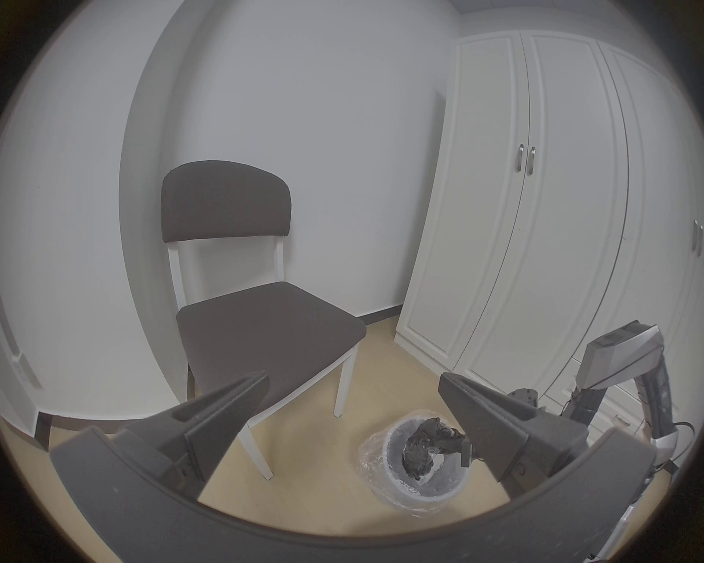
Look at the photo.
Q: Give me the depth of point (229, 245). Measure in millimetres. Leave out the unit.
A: 596
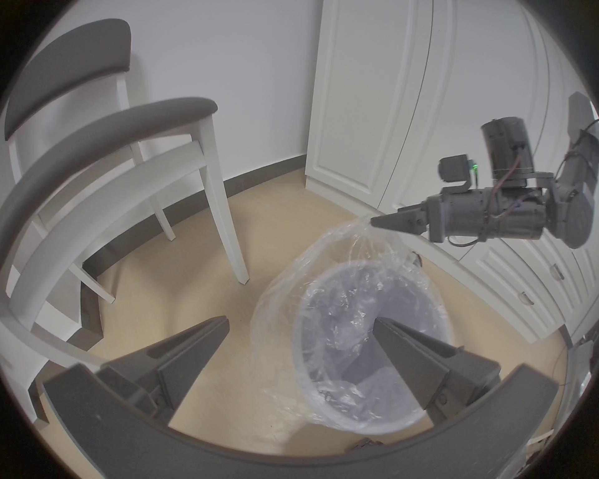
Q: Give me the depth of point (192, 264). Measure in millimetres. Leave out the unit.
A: 477
